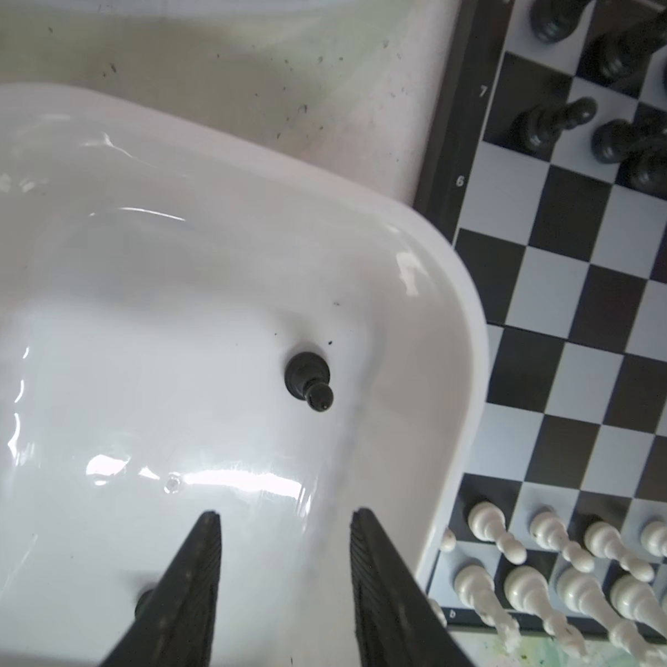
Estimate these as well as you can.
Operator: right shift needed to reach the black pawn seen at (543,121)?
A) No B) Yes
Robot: B
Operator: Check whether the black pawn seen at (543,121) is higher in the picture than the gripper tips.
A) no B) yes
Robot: B
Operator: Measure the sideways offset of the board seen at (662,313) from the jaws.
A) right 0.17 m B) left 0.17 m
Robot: A
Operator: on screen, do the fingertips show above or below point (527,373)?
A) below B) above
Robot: A
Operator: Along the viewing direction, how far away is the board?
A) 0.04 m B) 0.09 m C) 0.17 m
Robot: C
